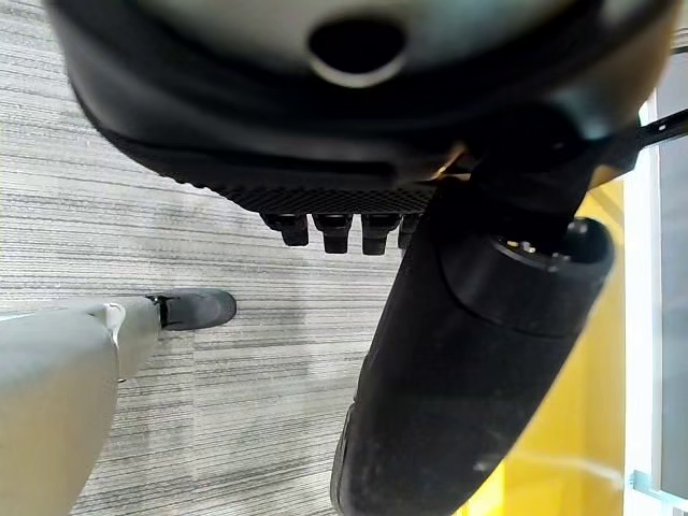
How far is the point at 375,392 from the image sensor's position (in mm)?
98

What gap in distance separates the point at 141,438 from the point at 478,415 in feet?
1.976

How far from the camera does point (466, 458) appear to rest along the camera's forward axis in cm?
9.1

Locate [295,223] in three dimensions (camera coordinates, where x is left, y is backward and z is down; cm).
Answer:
(3.1, -14.7, -2.1)

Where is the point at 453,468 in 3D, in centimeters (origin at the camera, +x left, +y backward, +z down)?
(-2.5, -9.3, 5.6)

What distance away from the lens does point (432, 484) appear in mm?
96

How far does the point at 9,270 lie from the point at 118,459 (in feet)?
1.030

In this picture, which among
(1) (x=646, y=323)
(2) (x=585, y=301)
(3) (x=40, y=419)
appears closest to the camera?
(2) (x=585, y=301)

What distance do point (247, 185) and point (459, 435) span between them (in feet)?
0.272

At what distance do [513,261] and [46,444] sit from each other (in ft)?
0.671

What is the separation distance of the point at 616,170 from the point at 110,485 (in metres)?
0.692

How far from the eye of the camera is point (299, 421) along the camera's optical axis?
610 millimetres

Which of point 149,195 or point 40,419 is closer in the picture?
point 40,419

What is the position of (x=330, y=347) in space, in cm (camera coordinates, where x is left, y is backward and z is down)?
(6.3, -63.9, 15.2)

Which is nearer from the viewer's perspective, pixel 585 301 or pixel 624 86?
pixel 624 86

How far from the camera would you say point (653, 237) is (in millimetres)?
901

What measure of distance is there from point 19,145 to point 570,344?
0.679m

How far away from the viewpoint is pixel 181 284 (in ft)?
1.741

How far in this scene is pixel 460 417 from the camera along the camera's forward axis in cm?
8.7

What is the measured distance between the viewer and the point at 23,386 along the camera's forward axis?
13.2 cm

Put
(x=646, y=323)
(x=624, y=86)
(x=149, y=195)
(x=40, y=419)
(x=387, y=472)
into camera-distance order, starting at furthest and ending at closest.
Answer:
(x=646, y=323)
(x=149, y=195)
(x=40, y=419)
(x=387, y=472)
(x=624, y=86)

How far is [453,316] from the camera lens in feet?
0.262

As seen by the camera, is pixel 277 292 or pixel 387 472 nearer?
pixel 387 472
